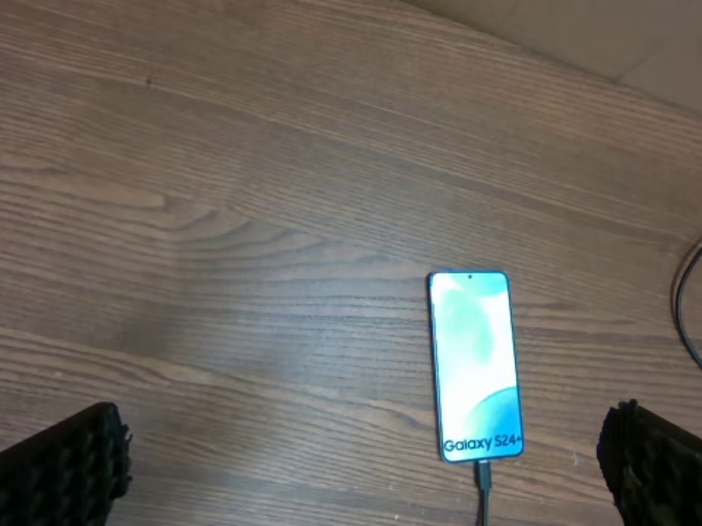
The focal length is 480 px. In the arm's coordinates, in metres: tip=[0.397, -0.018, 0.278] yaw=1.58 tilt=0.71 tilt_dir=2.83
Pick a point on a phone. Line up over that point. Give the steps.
Phone: at (468, 292)
Where the gripper would land: (254, 381)
Offset right in the picture ≈ 0.178 m
Offset up in the picture ≈ 0.076 m
Picture right, in the arm's axes = (cos(yaw), sin(yaw)) = (cos(1.58), sin(1.58)) = (-0.009, 1.000)
Picture up, in the arm's axes = (-sin(yaw), cos(yaw)) = (-1.000, -0.009)
Move = offset right * picture right + offset up * picture up = 0.178 * (-0.009, 1.000) + 0.076 * (-1.000, -0.009) = (-0.078, 0.177) m
Goal = tip + move = (0.397, -0.018) + (-0.078, 0.177) = (0.319, 0.159) m
Length of the move = sqrt((-0.078)^2 + 0.177^2) = 0.193 m
Lined up before moving (within 0.02 m)? 0.193 >= 0.02, so no
